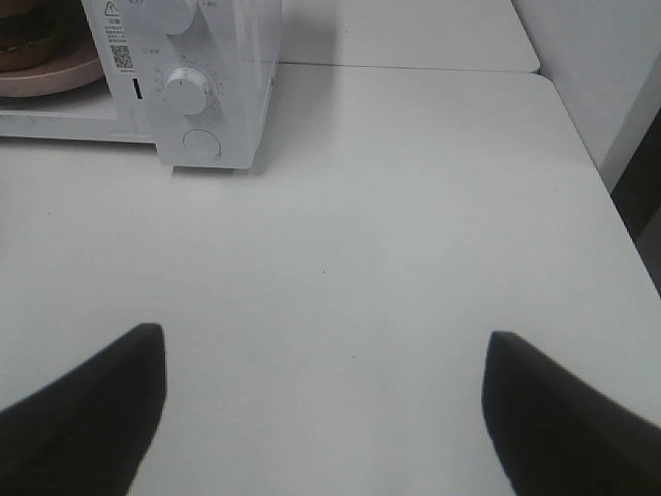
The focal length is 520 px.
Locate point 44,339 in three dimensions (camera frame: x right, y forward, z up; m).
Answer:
(-0.217, 0.397, -0.083)

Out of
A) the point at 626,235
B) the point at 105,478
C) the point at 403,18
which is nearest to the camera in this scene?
the point at 105,478

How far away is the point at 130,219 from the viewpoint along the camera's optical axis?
1.595 feet

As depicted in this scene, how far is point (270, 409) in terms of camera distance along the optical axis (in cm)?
36.2

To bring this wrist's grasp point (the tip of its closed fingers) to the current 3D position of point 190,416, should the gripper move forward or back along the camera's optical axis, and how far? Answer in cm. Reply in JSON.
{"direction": "forward", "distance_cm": 23.7}

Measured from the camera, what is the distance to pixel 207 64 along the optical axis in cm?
43.8

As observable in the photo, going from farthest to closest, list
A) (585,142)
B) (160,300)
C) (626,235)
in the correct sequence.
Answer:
1. (585,142)
2. (626,235)
3. (160,300)

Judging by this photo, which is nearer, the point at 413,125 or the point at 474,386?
the point at 474,386

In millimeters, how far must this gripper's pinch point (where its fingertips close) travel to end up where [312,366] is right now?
275

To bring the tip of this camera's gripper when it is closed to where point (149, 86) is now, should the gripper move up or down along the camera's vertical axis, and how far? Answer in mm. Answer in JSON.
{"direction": "up", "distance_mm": 156}

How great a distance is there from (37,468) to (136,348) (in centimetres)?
3.5

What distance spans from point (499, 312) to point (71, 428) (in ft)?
1.284

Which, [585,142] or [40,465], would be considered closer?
[40,465]

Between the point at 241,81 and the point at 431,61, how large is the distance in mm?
346

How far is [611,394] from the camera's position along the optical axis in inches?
14.81

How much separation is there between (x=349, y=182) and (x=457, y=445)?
27.3 centimetres

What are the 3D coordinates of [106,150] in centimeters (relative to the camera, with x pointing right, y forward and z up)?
(-23.9, 55.4, 8.5)

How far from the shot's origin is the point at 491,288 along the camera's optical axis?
440mm

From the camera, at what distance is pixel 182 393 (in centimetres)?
36.9

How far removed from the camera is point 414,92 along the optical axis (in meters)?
0.650

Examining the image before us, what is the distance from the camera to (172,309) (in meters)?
0.418

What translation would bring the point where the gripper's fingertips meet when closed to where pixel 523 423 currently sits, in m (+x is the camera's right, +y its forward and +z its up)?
(0.038, -0.017, -0.007)

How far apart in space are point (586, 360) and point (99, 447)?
391mm

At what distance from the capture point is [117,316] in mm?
413

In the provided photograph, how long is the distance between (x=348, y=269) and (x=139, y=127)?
0.792 ft

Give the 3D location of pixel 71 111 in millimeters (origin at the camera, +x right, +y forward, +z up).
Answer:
(-275, 553, 126)

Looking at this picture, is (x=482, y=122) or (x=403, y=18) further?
(x=403, y=18)
